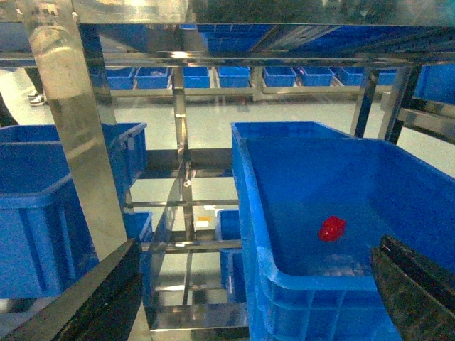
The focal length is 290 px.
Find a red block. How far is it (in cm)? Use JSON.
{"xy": [332, 227], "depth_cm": 55.8}
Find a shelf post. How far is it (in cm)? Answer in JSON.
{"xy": [67, 128], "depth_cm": 23.5}
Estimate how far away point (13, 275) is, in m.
0.413
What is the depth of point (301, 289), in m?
0.232
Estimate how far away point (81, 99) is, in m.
0.224
